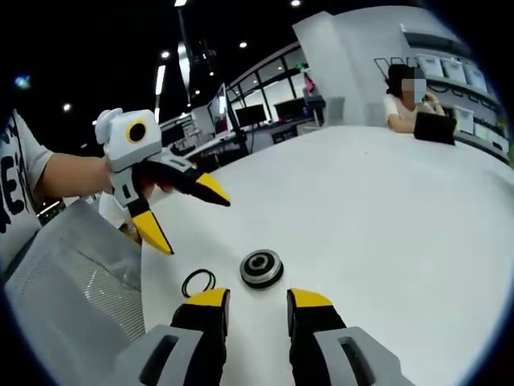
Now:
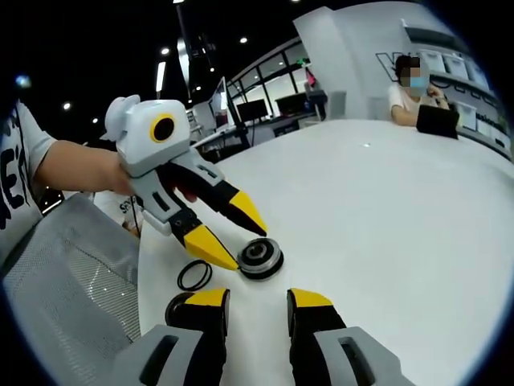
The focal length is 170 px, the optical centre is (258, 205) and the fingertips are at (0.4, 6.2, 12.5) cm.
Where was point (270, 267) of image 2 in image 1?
[271, 277]
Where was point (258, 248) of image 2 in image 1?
[259, 260]
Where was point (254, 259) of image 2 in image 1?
[256, 269]
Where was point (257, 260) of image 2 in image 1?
[259, 270]
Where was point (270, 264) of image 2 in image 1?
[271, 274]
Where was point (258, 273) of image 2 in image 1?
[259, 282]
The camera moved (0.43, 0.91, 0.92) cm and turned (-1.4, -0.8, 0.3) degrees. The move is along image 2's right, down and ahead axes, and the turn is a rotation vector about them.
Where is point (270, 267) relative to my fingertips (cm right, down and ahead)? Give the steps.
Same point in image 1: (271, 277)
Lens distortion: small
With the camera's turn undone = (271, 277) rotated by (1.4, 0.8, -0.3) degrees = (274, 272)
Disparity in y = 272 - 267 = 5 px, too small to triangulate
Depth: about 14.1 cm
Right of the camera: about 1.0 cm
Down from the camera: about 5.4 cm
From the fingertips = (right, down, depth) - fingertips = (1.0, 5.4, 14.1) - (0.4, 6.2, 12.5) = (0.6, -0.8, 1.6) cm
Between the fingers? no
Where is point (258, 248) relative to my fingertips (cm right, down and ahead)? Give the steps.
Same point in image 1: (259, 260)
Lens distortion: small
With the camera's turn undone = (259, 260) rotated by (1.4, 0.8, -0.3) degrees = (262, 255)
Disparity in y = 255 - 248 = 7 px, too small to triangulate
Depth: about 15.9 cm
Right of the camera: about 0.0 cm
Down from the camera: about 4.2 cm
From the fingertips = (right, down, depth) - fingertips = (0.0, 4.2, 15.9) - (0.4, 6.2, 12.5) = (-0.4, -2.0, 3.4) cm
Between the fingers? no
